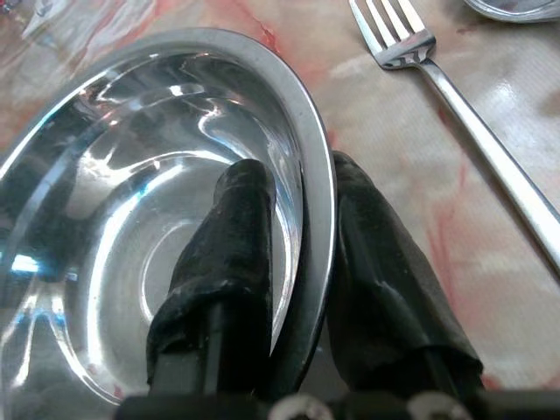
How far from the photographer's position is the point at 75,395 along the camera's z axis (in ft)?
0.41

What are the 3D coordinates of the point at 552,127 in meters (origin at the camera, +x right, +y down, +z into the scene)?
(0.081, -0.022, 0.103)

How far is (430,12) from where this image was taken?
0.15 meters

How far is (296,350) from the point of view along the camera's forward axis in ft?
0.20

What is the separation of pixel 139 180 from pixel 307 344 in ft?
0.40

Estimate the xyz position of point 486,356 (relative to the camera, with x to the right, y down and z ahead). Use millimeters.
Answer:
(51, 37, 85)

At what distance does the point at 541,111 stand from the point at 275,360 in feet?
0.35

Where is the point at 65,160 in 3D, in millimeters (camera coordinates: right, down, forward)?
(-89, -18, 149)

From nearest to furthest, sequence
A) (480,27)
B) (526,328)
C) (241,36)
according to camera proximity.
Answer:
(526,328)
(241,36)
(480,27)

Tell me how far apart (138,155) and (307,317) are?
0.12 metres

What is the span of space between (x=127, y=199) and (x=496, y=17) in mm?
162

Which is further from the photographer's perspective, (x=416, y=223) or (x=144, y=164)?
(x=144, y=164)

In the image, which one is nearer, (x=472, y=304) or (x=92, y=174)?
(x=472, y=304)

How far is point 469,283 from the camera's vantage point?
0.09m

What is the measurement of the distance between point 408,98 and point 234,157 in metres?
0.07

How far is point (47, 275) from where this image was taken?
14.6cm

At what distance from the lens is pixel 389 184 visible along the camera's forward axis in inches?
4.68

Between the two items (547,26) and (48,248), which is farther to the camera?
(48,248)

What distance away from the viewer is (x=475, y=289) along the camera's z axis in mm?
93

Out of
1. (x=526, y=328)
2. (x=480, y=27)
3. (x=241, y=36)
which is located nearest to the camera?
(x=526, y=328)

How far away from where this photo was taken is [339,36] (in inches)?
6.64

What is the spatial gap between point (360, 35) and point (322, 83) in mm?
30

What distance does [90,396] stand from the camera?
0.408 feet
